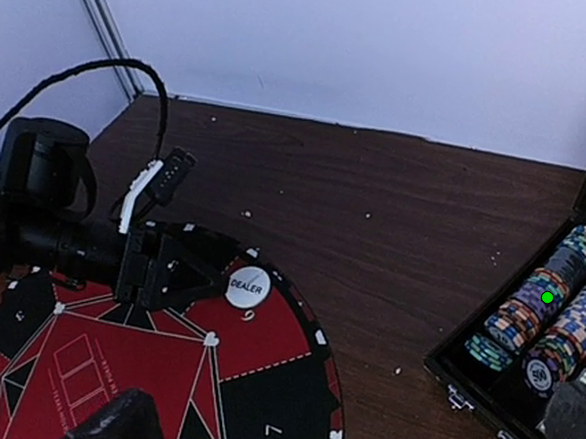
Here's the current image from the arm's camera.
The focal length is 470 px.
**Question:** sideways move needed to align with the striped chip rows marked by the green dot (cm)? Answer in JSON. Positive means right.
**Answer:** {"right_cm": 16.2}

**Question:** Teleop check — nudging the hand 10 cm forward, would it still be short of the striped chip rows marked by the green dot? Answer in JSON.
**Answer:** {"estimate": true}

